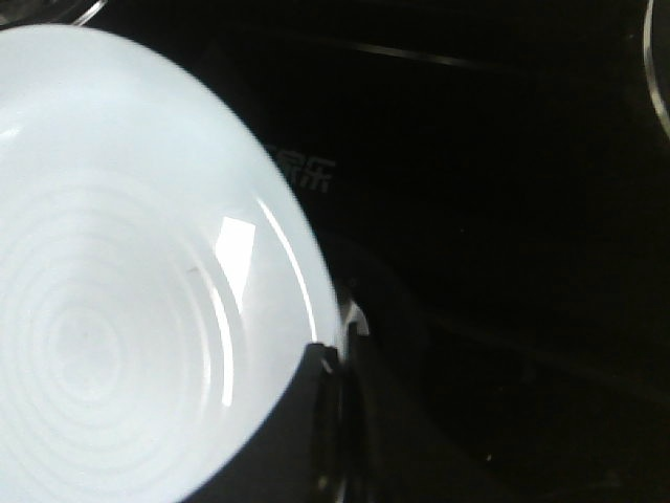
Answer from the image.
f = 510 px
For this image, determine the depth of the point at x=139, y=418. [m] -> ~0.142 m.
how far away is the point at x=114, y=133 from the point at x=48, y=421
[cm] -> ~8.4 cm.
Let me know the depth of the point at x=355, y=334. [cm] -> ~11.5 cm.
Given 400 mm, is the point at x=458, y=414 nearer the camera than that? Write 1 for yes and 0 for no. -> 1
